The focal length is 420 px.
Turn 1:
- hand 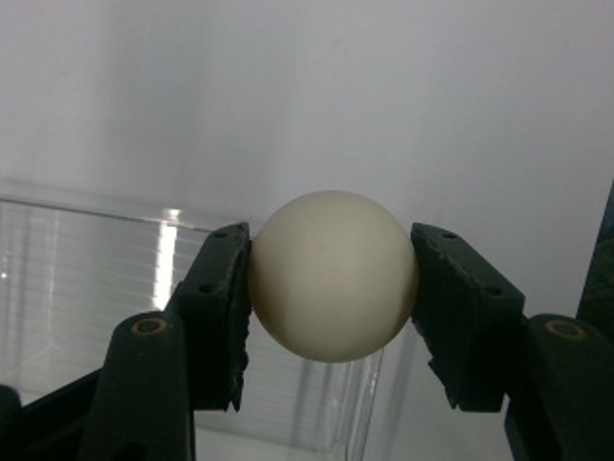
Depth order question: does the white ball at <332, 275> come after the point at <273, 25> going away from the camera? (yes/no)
no
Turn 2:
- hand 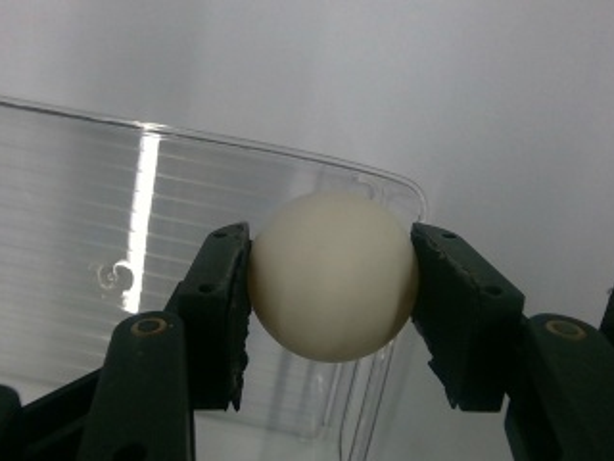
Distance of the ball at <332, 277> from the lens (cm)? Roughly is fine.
8 cm
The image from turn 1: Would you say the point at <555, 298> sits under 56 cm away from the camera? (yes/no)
yes
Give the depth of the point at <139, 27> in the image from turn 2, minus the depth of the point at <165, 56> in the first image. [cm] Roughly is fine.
-6 cm
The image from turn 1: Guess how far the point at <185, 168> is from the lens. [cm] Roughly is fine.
26 cm
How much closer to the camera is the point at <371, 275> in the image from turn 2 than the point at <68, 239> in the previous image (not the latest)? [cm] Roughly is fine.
20 cm
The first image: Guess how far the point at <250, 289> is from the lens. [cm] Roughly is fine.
9 cm
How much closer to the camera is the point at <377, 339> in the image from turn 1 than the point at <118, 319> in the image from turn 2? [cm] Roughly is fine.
14 cm
